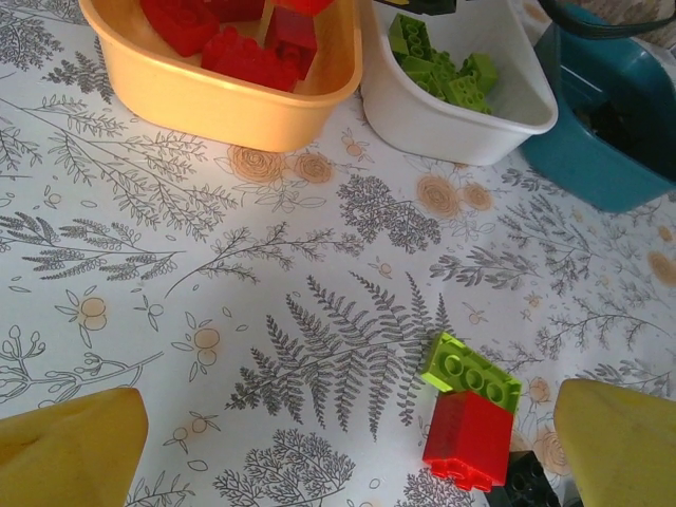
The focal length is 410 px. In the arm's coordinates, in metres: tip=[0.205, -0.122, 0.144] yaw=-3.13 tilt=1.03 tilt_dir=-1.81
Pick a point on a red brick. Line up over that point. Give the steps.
Red brick: pixel (467, 437)
Going straight down, the gripper lands at: (246, 452)
Error right in the picture ≈ 0.109 m
Error up in the picture ≈ 0.008 m
Picture right, in the arm's axes = (cos(yaw), sin(yaw)) = (cos(-3.13), sin(-3.13)) = (-1.000, -0.012)
Picture up, in the arm's axes = (-sin(yaw), cos(yaw)) = (0.012, -1.000)
Move = error right · picture right + error up · picture up = 0.109 · (-1.000, -0.012) + 0.008 · (0.012, -1.000) = (-0.109, -0.009) m
New position = tip + move = (0.205, -0.122) + (-0.109, -0.009) = (0.096, -0.131) m
Length of the move = √((-0.109)² + (-0.009)²) = 0.109 m
Lined up to begin with (within 0.02 m)? 0.109 ≥ 0.02, so no
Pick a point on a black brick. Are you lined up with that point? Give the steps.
Black brick: pixel (523, 487)
Going straight down, the gripper lands at: (246, 452)
Error right in the picture ≈ 0.150 m
Error up in the picture ≈ -0.016 m
Picture right, in the arm's axes = (cos(yaw), sin(yaw)) = (cos(-3.13), sin(-3.13)) = (-1.000, -0.012)
Picture up, in the arm's axes = (-sin(yaw), cos(yaw)) = (0.012, -1.000)
Move = error right · picture right + error up · picture up = 0.150 · (-1.000, -0.012) + (-0.016) · (0.012, -1.000) = (-0.150, 0.014) m
New position = tip + move = (0.205, -0.122) + (-0.150, 0.014) = (0.055, -0.108) m
Length of the move = √((-0.150)² + 0.014²) = 0.151 m
Lined up (within 0.02 m)? 0.151 ≥ 0.02, so no
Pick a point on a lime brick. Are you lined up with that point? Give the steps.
Lime brick: pixel (470, 370)
Going straight down, the gripper lands at: (246, 452)
Error right in the picture ≈ 0.132 m
Error up in the picture ≈ 0.049 m
Picture right, in the arm's axes = (cos(yaw), sin(yaw)) = (cos(-3.13), sin(-3.13)) = (-1.000, -0.012)
Picture up, in the arm's axes = (-sin(yaw), cos(yaw)) = (0.012, -1.000)
Move = error right · picture right + error up · picture up = 0.132 · (-1.000, -0.012) + 0.049 · (0.012, -1.000) = (-0.131, -0.051) m
New position = tip + move = (0.205, -0.122) + (-0.131, -0.051) = (0.074, -0.173) m
Length of the move = √((-0.131)² + (-0.051)²) = 0.141 m
Lined up (within 0.02 m)? 0.141 ≥ 0.02, so no
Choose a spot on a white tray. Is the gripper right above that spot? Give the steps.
White tray: pixel (454, 120)
Going straight down, the gripper lands at: (246, 452)
Error right in the picture ≈ 0.117 m
Error up in the picture ≈ 0.218 m
Picture right, in the arm's axes = (cos(yaw), sin(yaw)) = (cos(-3.13), sin(-3.13)) = (-1.000, -0.012)
Picture up, in the arm's axes = (-sin(yaw), cos(yaw)) = (0.012, -1.000)
Move = error right · picture right + error up · picture up = 0.117 · (-1.000, -0.012) + 0.218 · (0.012, -1.000) = (-0.114, -0.219) m
New position = tip + move = (0.205, -0.122) + (-0.114, -0.219) = (0.091, -0.341) m
Length of the move = √((-0.114)² + (-0.219)²) = 0.247 m
Lined up (within 0.02 m)? 0.247 ≥ 0.02, so no
